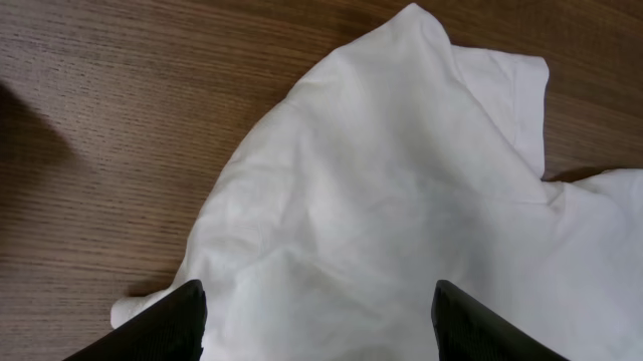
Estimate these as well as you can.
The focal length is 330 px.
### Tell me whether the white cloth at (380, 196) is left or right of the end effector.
right

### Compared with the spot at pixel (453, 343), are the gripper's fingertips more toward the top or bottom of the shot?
top

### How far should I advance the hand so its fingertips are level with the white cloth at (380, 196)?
10.1 centimetres

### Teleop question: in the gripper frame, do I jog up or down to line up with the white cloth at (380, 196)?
down

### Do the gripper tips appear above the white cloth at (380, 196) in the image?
no

